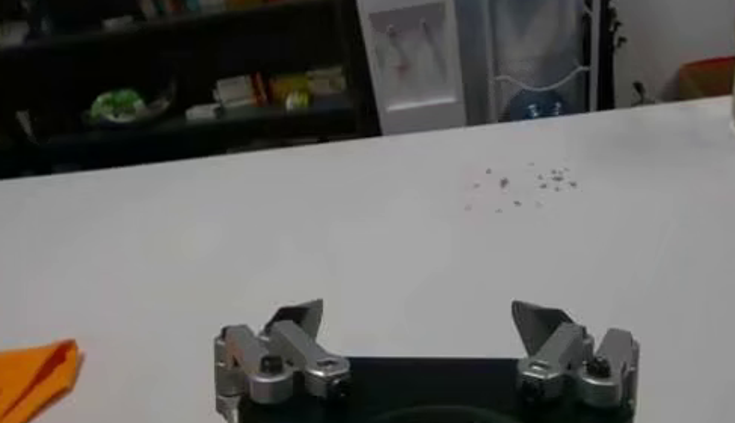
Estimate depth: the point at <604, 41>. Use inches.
The camera is 67.9 in from the point at <604, 41>.

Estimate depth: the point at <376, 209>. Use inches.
The camera is 20.7 in from the point at <376, 209>.

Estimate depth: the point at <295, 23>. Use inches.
The camera is 76.0 in from the point at <295, 23>.

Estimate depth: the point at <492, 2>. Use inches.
The camera is 67.7 in from the point at <492, 2>.

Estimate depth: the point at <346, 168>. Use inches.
The camera is 24.4 in from the point at <346, 168>.

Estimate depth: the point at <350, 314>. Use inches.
The camera is 15.8 in from the point at <350, 314>.

